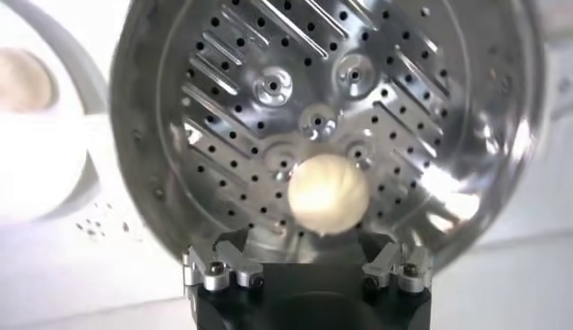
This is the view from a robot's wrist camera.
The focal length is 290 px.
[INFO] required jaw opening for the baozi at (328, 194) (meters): 0.073
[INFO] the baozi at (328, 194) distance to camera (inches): 9.8
